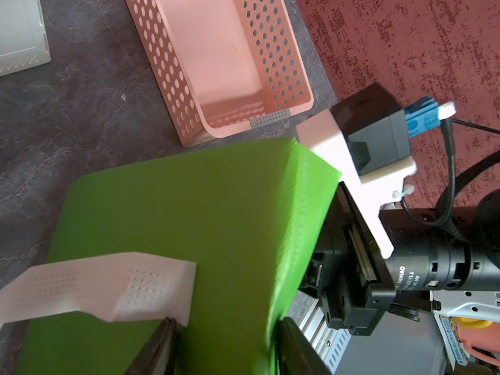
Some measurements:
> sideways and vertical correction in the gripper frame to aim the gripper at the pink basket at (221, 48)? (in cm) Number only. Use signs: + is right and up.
-0.8, 12.8
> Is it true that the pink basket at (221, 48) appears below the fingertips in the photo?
no
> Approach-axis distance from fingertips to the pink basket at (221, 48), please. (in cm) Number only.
36.8
